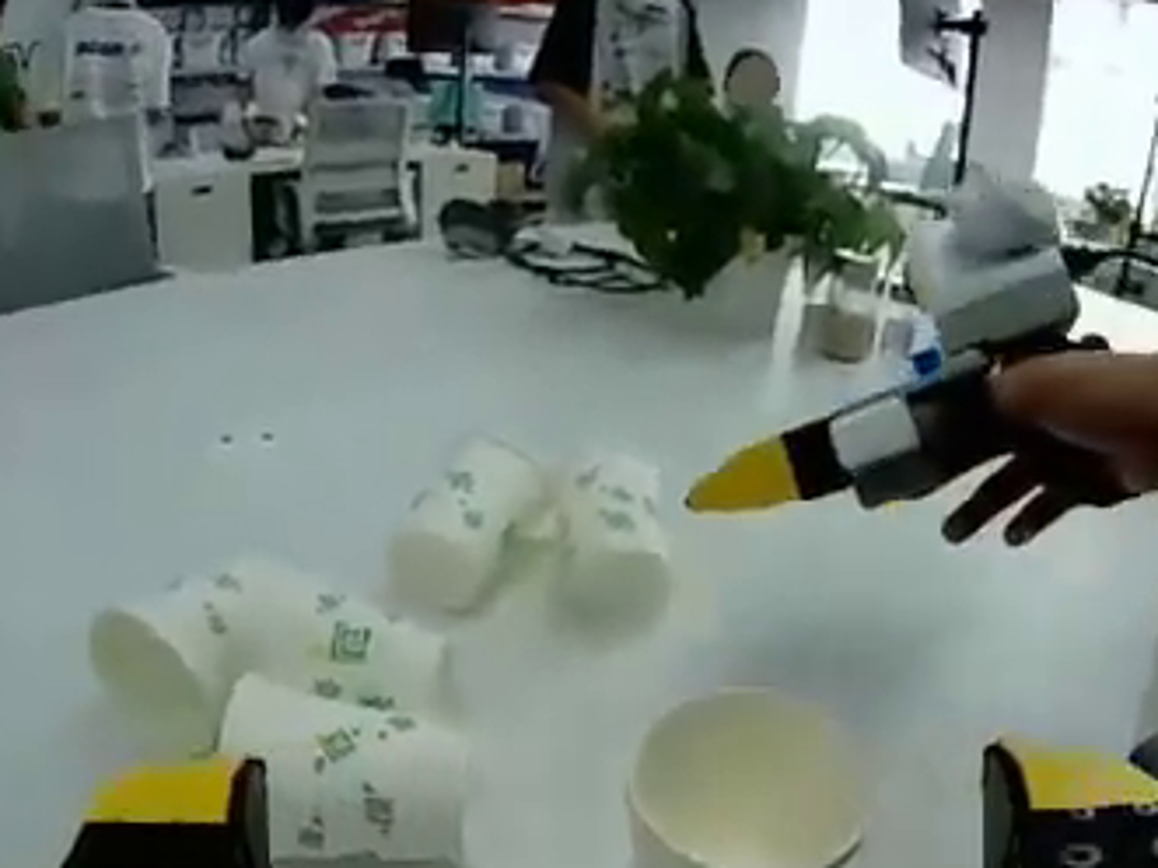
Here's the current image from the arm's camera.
(1) Estimate the white paper cup at <446, 554>'s real width, not how big it looks in the image. Answer in mm. Leave out the unit.
Solution: 54
(2) Report the depth value at the potted plant at <718, 190>. Answer in mm. Leave out the unit.
Solution: 744
(3) How long is the white paper cup at <446, 554> physically? Answer in mm. Leave out the unit.
Solution: 99
(4) The white paper cup at <446, 554> — depth? Answer in mm. Leave out the unit.
Solution: 361
